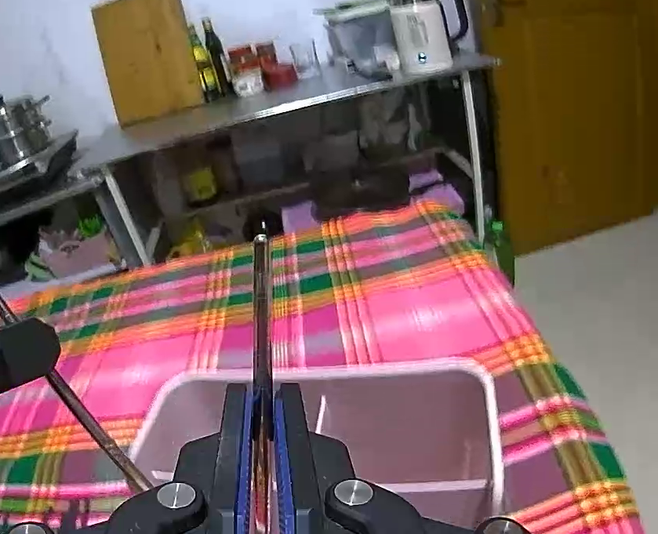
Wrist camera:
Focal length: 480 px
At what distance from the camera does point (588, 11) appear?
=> about 1.22 m
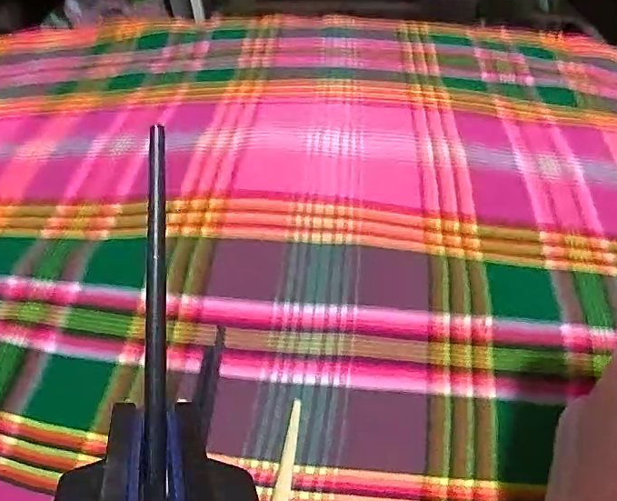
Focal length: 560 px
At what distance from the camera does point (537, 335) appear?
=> about 0.24 m
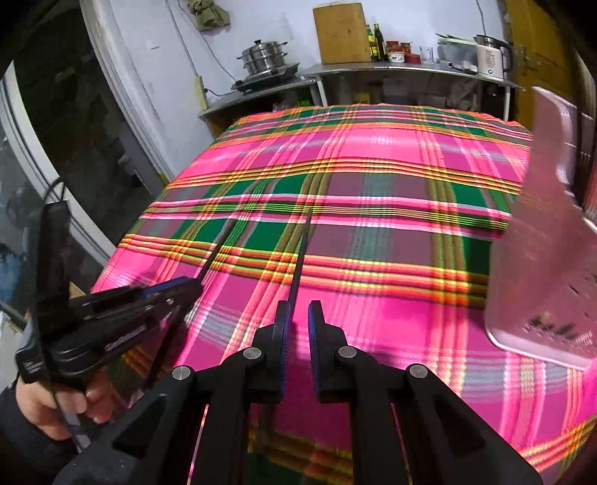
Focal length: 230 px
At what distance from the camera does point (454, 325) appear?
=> about 0.12 m
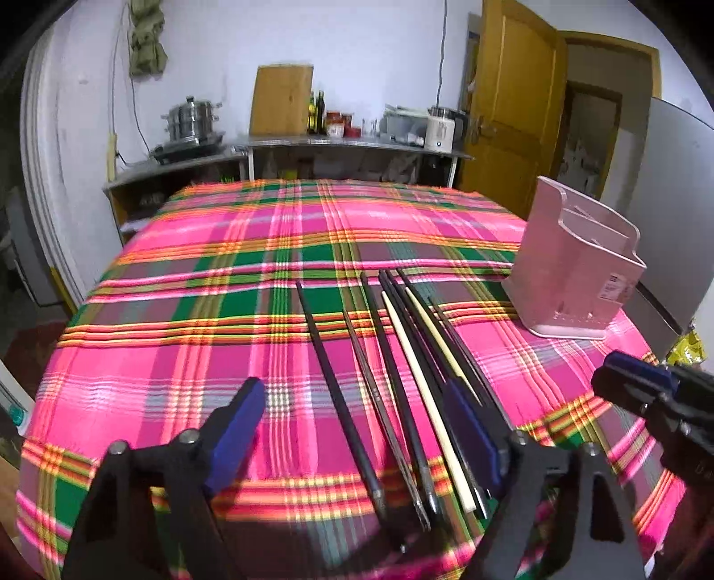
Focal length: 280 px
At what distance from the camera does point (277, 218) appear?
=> about 0.37 m
